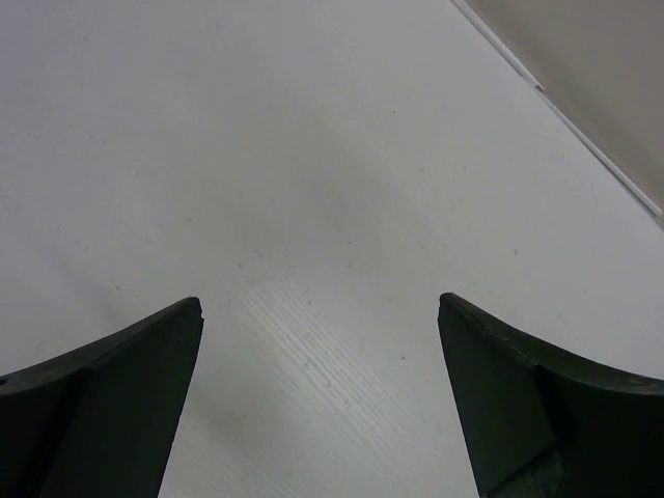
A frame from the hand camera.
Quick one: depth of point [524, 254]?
Roughly 38.6 cm.

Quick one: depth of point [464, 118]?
Roughly 40.7 cm.

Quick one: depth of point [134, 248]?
Roughly 29.0 cm.

